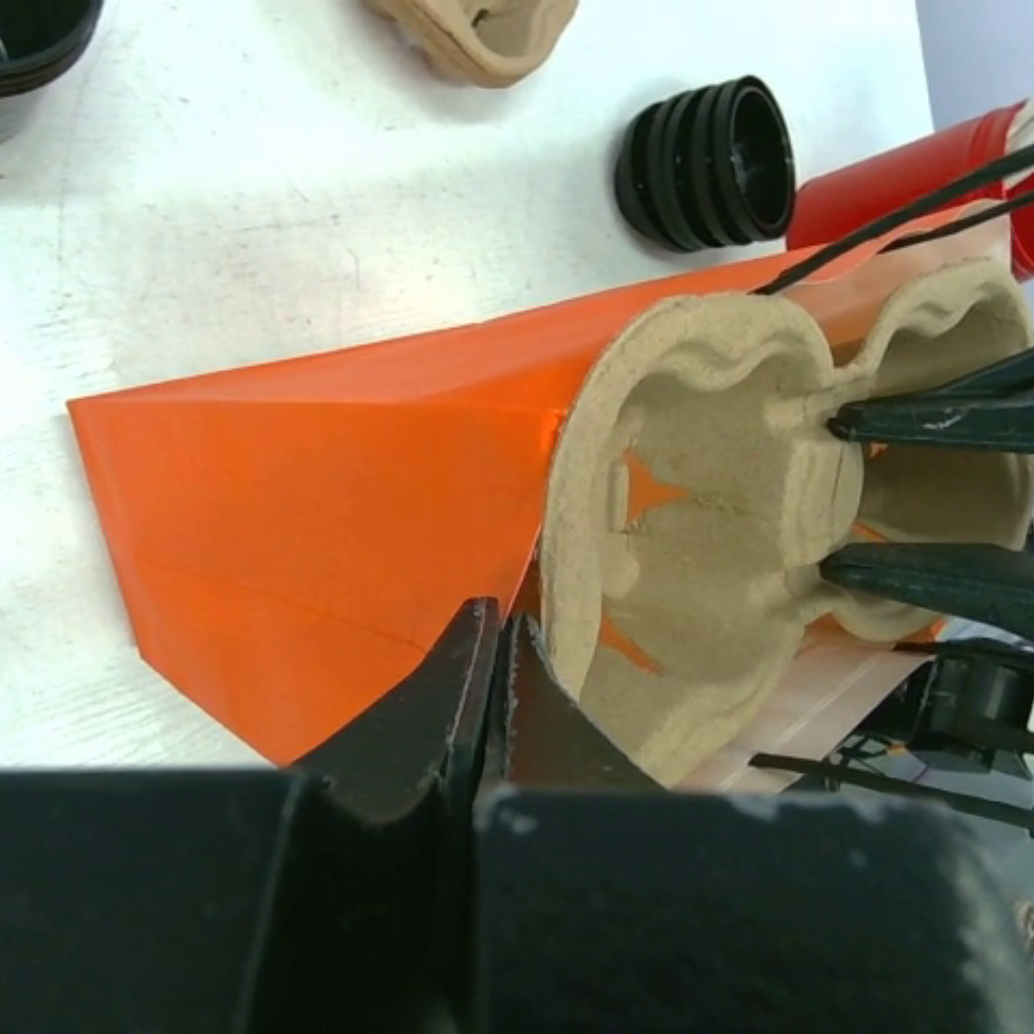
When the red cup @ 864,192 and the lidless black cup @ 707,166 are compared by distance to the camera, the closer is the lidless black cup.
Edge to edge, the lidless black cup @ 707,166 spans 4.3 inches.
